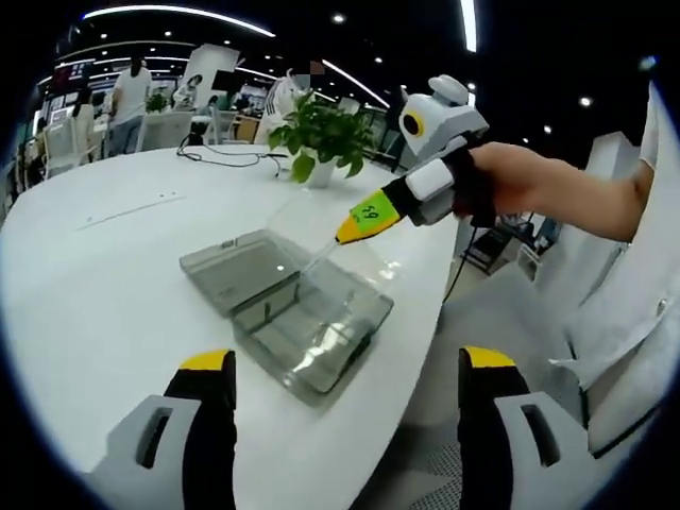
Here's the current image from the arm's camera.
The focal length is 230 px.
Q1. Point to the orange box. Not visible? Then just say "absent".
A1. absent

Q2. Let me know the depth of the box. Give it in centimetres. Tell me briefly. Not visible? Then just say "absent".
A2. Estimated at 26.5 cm.

